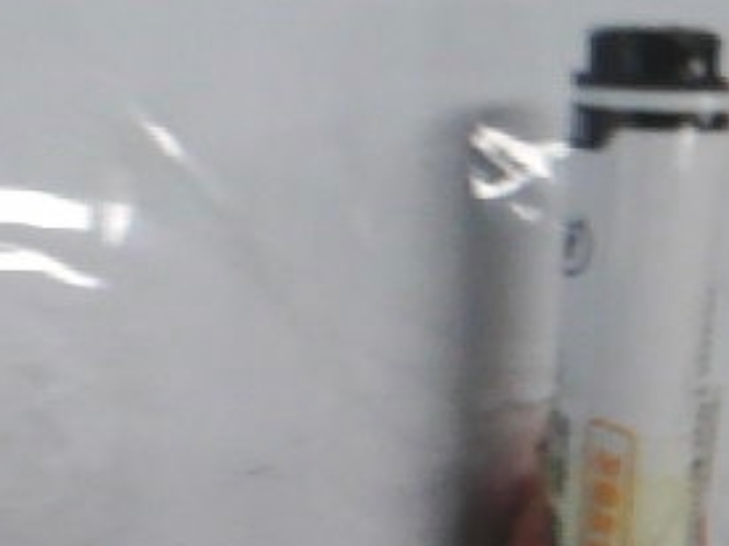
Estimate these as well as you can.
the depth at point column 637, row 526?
14.4 cm

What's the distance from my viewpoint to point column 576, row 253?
14.4 cm

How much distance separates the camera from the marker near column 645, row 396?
14.2 cm

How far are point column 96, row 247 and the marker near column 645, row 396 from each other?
6.0 cm

